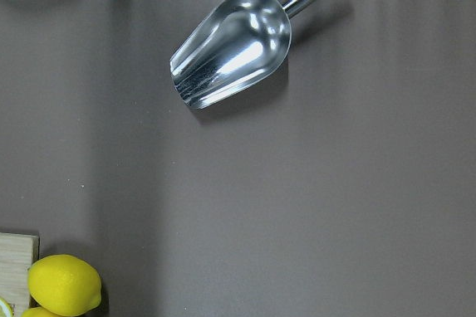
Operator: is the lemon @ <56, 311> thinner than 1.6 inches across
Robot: Nope.
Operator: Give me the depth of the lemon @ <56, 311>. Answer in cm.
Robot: About 43.8 centimeters.
